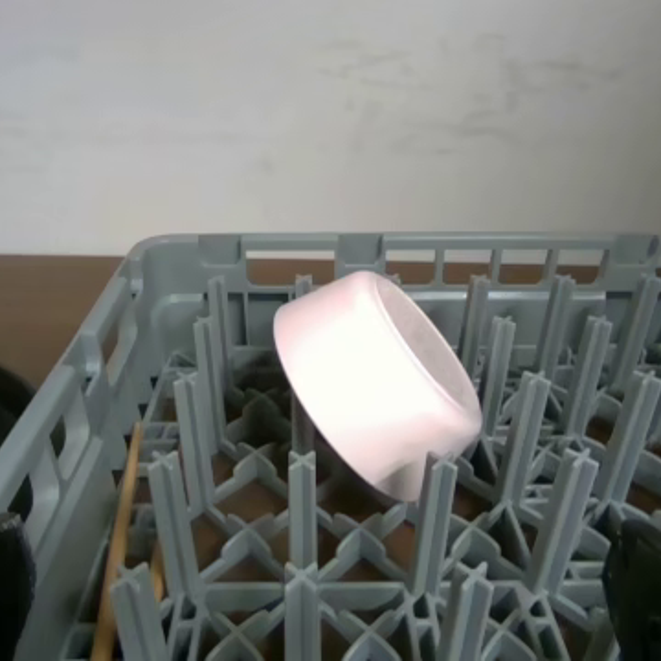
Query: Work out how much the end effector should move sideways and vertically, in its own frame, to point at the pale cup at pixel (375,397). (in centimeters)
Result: 3 centimeters right and 6 centimeters down
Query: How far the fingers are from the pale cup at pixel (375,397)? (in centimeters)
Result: 17 centimeters
